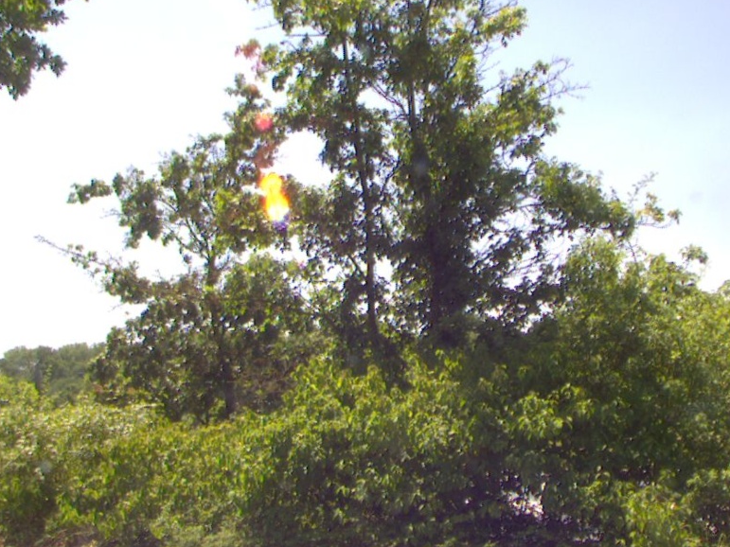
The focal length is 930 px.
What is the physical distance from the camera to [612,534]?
19.0 feet

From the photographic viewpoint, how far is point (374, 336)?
942cm

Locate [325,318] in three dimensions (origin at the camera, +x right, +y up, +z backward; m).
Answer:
(-0.44, -0.48, -10.22)

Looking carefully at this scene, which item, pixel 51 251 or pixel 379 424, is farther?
pixel 51 251

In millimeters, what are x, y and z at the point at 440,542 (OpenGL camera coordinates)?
(531, -1821, -6398)

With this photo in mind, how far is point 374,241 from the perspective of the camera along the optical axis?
333 inches

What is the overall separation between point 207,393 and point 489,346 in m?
9.87

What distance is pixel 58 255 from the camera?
16.7 m

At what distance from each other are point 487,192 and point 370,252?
1.20 metres

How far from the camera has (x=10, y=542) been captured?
8.58m

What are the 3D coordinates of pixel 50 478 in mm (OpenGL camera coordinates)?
(-3216, -1998, -9201)

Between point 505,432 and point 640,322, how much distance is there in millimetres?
1450

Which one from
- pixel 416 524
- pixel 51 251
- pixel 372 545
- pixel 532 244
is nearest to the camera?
pixel 372 545

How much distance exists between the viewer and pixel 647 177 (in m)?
7.34

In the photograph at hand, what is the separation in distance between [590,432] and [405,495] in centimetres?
163

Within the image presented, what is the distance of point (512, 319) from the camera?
29.3 feet

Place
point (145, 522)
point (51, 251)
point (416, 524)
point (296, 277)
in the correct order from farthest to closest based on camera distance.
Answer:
point (51, 251) → point (296, 277) → point (145, 522) → point (416, 524)

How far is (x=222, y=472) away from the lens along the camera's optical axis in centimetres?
842

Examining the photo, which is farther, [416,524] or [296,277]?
[296,277]

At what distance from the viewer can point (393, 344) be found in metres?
10.0

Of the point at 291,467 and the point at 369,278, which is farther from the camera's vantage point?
the point at 369,278

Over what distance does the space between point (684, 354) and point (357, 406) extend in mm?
2800

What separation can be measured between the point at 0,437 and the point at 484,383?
5.40 m
